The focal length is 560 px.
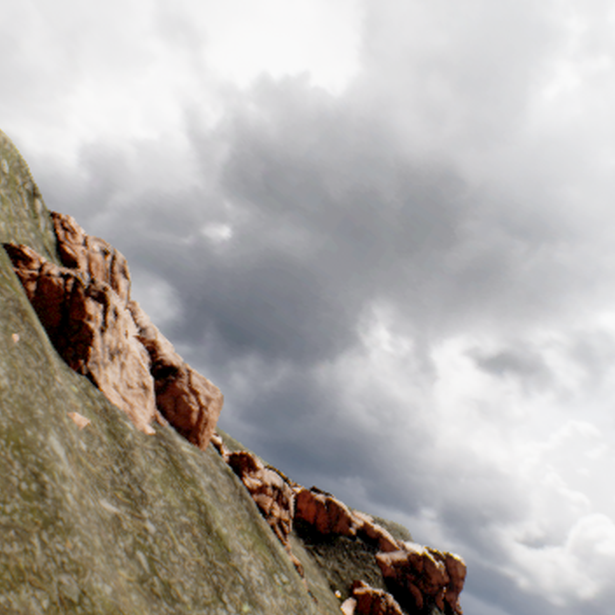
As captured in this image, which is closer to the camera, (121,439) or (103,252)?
(121,439)

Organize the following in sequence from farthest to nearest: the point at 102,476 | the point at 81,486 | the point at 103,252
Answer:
the point at 103,252 > the point at 102,476 > the point at 81,486

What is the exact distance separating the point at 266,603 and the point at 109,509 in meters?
14.2

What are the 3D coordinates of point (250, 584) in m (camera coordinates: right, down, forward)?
(-3.65, 19.30, 42.34)

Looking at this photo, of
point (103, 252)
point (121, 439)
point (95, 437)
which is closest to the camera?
point (95, 437)

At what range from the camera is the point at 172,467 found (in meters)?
46.5

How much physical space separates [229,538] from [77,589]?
64.3 feet

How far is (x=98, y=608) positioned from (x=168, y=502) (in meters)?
14.4

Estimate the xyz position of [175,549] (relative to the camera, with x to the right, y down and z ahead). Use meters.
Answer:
(-7.93, 14.91, 37.93)

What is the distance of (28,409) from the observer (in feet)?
107

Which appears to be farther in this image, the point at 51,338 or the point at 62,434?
the point at 51,338

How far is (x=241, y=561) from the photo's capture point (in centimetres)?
4397

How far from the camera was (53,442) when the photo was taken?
107 ft

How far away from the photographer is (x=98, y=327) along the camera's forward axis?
1894 inches

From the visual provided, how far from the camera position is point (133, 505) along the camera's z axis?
124 feet

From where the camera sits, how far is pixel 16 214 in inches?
2245

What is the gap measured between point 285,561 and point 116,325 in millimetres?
25534

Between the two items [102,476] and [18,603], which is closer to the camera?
[18,603]

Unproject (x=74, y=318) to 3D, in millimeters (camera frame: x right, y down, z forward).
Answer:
(-17826, 576, 46461)

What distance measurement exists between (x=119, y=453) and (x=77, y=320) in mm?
11733

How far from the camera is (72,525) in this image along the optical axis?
1152 inches

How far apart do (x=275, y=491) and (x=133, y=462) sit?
86.9 ft

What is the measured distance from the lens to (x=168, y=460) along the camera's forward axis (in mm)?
46996
